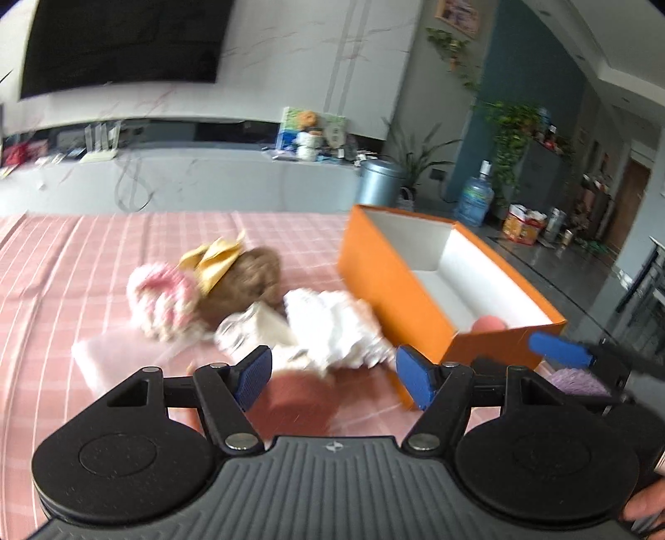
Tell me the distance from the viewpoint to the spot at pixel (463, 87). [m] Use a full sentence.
The range from the camera to the spot at pixel (463, 87) is 2.00 meters.

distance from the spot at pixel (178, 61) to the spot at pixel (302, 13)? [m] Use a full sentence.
The actual distance between the spot at pixel (178, 61) and the spot at pixel (302, 13) is close to 0.76 meters.

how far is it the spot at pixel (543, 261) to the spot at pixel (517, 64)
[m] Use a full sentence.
Measured point to point, the spot at pixel (543, 261) and the spot at pixel (517, 64) are 1.85 meters apart.

